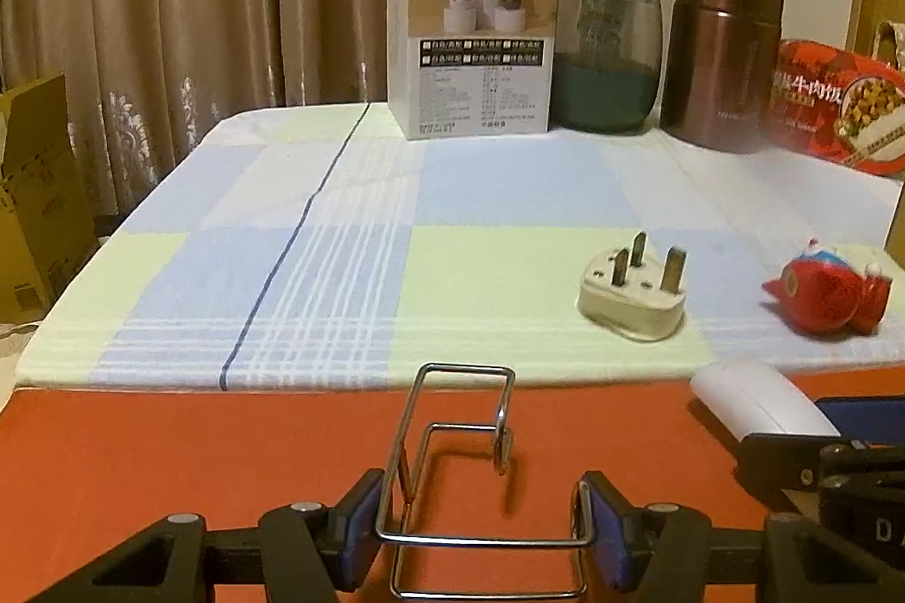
If a report wrongly lists one of the brown flask or the white three-pin plug as the larger, which one does it list?
the white three-pin plug
Which would leave less of the scene visible when the robot holds it up to its camera, the brown flask or the white three-pin plug?
the brown flask
Were the photo reflected across its horizontal midline, where would the dark green jar end up, right or left?
right
